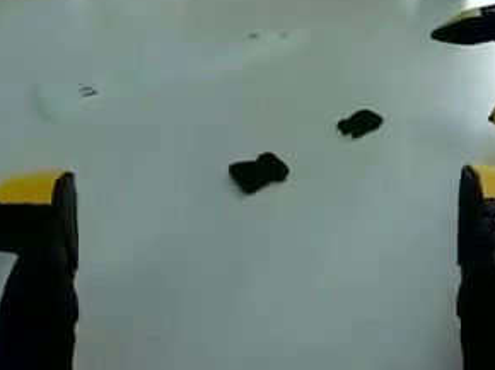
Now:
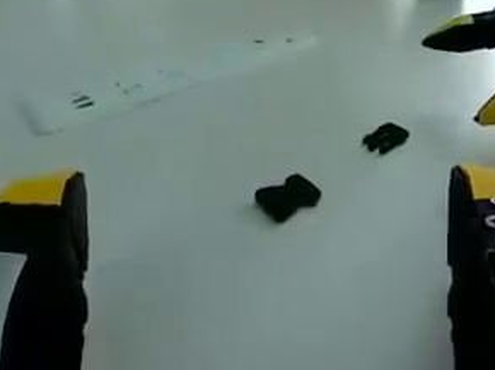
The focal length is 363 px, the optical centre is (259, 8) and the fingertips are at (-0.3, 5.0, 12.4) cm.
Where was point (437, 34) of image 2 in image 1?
[446, 27]
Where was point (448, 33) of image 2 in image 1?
[456, 26]
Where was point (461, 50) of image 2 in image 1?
[469, 43]
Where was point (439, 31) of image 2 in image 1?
[448, 24]
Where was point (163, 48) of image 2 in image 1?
[165, 44]
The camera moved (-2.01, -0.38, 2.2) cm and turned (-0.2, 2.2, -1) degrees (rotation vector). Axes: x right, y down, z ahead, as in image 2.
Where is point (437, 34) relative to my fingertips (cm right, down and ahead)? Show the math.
Same point in image 1: (446, 27)
Lens distortion: too large to triangulate
Estimated depth ~ 28.1 cm
Right of the camera ~ 15.2 cm
Down from the camera ~ 2.2 cm
Offset = (right, down, depth) - fingertips = (15.2, 2.2, 28.1) - (-0.3, 5.0, 12.4) = (15.5, -2.8, 15.7) cm
If I closed now, would that point be between the fingertips? no
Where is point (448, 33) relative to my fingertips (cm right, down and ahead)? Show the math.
Same point in image 1: (456, 26)
Lens distortion: too large to triangulate
Estimated depth ~ 27.4 cm
Right of the camera ~ 15.8 cm
Down from the camera ~ 2.0 cm
Offset = (right, down, depth) - fingertips = (15.8, 2.0, 27.4) - (-0.3, 5.0, 12.4) = (16.1, -3.0, 15.0) cm
If I closed now, would that point be between the fingertips? no
